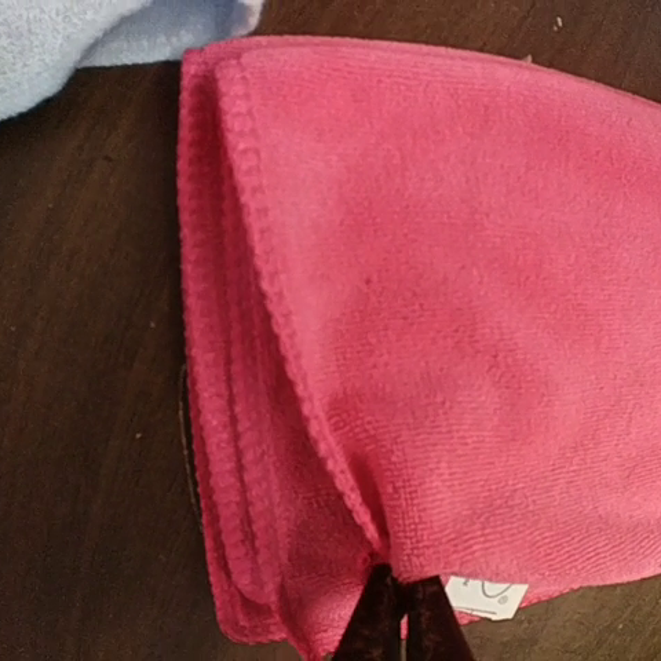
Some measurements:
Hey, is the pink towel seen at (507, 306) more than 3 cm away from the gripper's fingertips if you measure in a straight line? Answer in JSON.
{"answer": true}
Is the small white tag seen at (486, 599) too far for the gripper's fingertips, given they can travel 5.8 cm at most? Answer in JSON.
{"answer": false}
